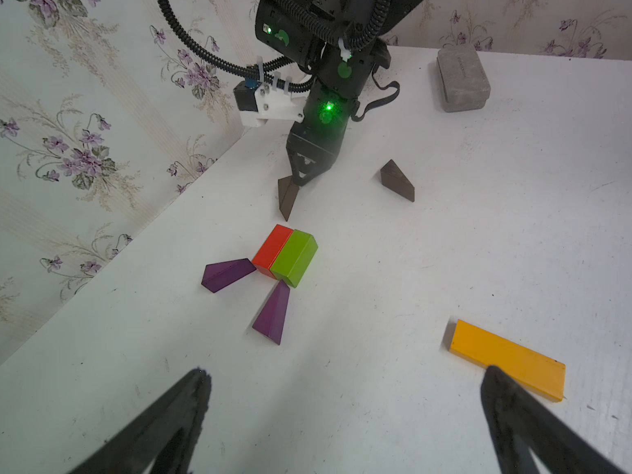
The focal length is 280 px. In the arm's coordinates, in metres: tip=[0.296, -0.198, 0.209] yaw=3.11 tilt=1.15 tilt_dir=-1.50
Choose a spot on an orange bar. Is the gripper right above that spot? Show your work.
Orange bar: at (505, 357)
Where the gripper would land: (396, 427)
Gap right in the image: about 0.106 m
Gap up in the image: about 0.046 m
Image right, in the arm's axes = (cos(yaw), sin(yaw)) = (cos(3.11), sin(3.11)) = (-1.000, 0.032)
Image up, in the arm's axes = (-sin(yaw), cos(yaw)) = (-0.032, -1.000)
Move = gap right * image right + gap up * image up = 0.106 * (-1.000, 0.032) + 0.046 * (-0.032, -1.000) = (-0.107, -0.043) m
Goal = tip + move = (0.296, -0.198) + (-0.107, -0.043) = (0.189, -0.241) m
Length of the move = sqrt((-0.107)^2 + (-0.043)^2) = 0.115 m
Lined up (within 0.02 m)? 0.115 >= 0.02, so no
